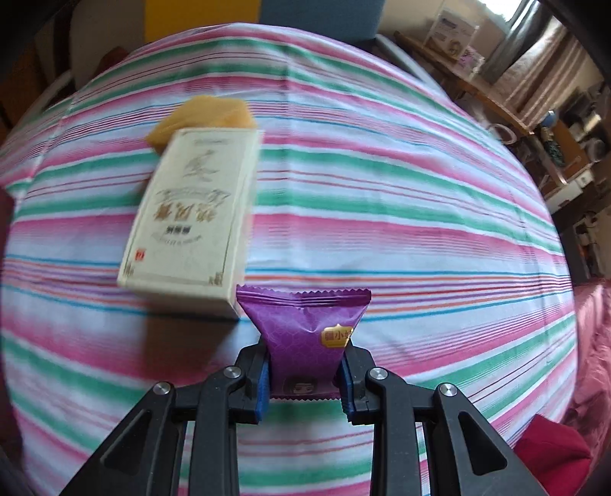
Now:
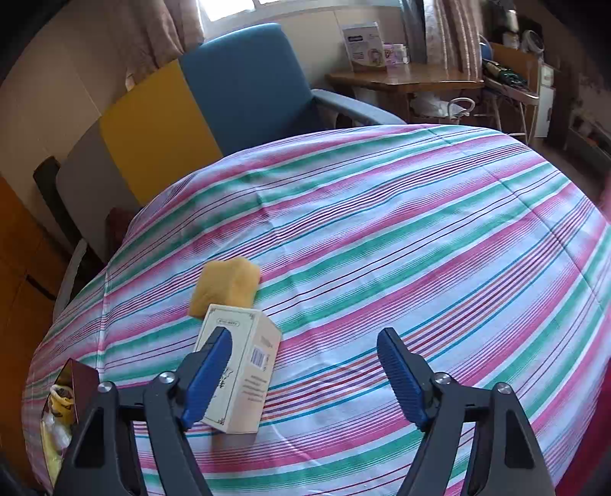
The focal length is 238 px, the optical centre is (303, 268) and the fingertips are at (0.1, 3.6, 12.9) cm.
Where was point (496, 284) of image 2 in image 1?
[486, 280]
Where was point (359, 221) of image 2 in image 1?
[383, 142]
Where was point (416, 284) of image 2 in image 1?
[420, 230]
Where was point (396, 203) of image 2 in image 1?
[425, 151]
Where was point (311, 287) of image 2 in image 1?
[307, 170]
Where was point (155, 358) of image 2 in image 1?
[78, 191]
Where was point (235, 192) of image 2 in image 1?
[265, 54]
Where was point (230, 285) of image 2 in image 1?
[216, 120]
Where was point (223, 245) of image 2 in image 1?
[222, 94]
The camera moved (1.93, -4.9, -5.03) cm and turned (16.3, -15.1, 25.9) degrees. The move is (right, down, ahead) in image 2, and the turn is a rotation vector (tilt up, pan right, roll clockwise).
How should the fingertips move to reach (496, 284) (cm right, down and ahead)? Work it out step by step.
Same point in image 1: (486, 280)
Lens distortion: large, but it has little effect on this depth
Without the rotation = (486, 280) rotated by (-16.3, 15.1, -25.9) degrees = (612, 236)
Shift in x = 612 - 496 = 116 px
Pixels from centre = 612 - 303 = 309 px
Depth = (focal length * move right - pixels from centre * move ahead) / shift = (238 * 1.93 - 309 * (-5.03)) / 116 = (459.34 - (-1554.27)) / 116 = 2013.61 / 116 = 17.4 cm
Right of the camera: about 18.8 cm
Down from the camera: about 1.5 cm
From the fingertips = (right, down, depth) - fingertips = (18.8, 1.5, 17.4) - (0.1, 3.6, 12.9) = (18.7, -2.1, 4.5) cm
Between the fingers? no
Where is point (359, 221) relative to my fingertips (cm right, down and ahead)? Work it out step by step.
Same point in image 1: (383, 142)
Lens distortion: too large to triangulate
Depth: about 26.8 cm
Right of the camera: about 6.5 cm
Down from the camera: about -5.5 cm
From the fingertips = (right, down, depth) - fingertips = (6.5, -5.5, 26.8) - (0.1, 3.6, 12.9) = (6.4, -9.1, 13.9) cm
Between the fingers? no
